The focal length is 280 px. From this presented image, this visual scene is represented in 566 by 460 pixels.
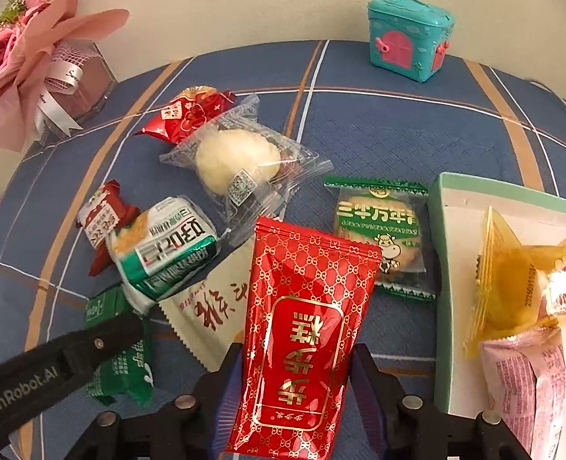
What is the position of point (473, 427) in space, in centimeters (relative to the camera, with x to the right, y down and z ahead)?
(5.9, 5.8, 5.3)

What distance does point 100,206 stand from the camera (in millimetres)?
187

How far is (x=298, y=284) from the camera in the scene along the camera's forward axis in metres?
0.111

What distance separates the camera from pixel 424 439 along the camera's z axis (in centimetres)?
4.8

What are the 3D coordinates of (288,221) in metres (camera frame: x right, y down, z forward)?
(0.003, -0.005, 0.171)

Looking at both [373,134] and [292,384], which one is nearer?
[292,384]

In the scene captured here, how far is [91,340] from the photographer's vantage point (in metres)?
0.096

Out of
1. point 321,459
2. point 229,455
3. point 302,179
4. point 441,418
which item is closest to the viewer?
point 441,418

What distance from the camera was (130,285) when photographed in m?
0.142

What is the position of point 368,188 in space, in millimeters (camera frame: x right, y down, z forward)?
(48, -25, 151)

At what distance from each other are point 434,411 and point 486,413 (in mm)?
19

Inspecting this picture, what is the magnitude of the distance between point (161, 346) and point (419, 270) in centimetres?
15.4

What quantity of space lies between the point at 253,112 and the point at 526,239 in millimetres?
210

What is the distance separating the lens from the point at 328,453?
8.9 centimetres

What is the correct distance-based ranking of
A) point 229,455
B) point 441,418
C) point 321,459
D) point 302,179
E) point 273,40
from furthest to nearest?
point 273,40 > point 302,179 > point 229,455 > point 321,459 > point 441,418

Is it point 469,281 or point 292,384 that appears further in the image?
point 469,281

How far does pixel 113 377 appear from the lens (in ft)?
0.353

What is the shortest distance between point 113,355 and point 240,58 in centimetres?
35.0

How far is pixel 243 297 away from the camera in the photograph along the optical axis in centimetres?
13.6

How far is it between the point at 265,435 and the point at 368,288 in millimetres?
78

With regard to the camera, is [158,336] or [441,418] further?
[158,336]

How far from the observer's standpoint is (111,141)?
27.3cm

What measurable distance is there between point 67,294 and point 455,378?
0.289 m
